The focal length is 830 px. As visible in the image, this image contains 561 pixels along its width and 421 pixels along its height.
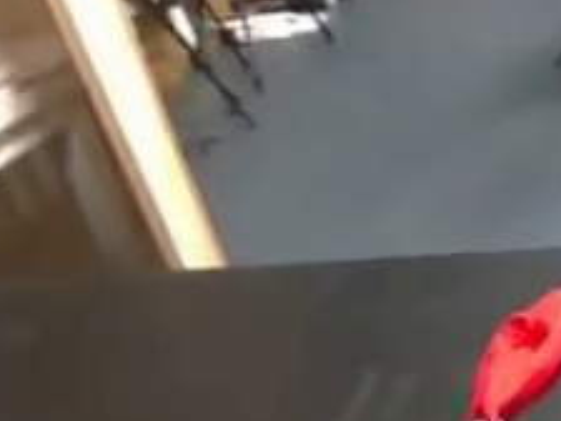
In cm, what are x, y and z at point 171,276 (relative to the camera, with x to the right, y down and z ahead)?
(-5.9, 3.8, 49.0)

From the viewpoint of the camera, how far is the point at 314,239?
7.671ft

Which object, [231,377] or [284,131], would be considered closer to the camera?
[231,377]

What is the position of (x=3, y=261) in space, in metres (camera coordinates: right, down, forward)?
(-0.379, 0.074, 1.261)

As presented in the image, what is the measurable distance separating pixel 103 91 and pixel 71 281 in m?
0.48

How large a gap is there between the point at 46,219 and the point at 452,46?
8.806ft

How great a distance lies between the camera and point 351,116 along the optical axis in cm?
312.4

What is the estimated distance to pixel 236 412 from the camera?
0.36m

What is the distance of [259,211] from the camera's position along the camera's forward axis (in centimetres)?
262.2

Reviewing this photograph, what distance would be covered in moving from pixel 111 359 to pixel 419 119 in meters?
2.58

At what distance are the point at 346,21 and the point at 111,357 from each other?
4174 millimetres

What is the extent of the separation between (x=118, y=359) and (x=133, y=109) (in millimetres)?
710

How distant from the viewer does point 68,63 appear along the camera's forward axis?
1.15 meters

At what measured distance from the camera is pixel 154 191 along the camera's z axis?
104.6 centimetres

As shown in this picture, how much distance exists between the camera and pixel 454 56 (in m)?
3.46

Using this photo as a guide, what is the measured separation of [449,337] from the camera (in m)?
0.36

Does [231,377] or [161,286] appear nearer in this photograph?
[231,377]

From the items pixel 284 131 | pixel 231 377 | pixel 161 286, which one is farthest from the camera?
pixel 284 131

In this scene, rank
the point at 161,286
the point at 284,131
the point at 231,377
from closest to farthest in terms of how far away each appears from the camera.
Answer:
1. the point at 231,377
2. the point at 161,286
3. the point at 284,131

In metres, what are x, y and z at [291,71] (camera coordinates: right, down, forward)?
(0.065, -0.631, 3.865)

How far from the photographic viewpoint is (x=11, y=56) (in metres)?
1.12

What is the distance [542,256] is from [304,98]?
3.10m
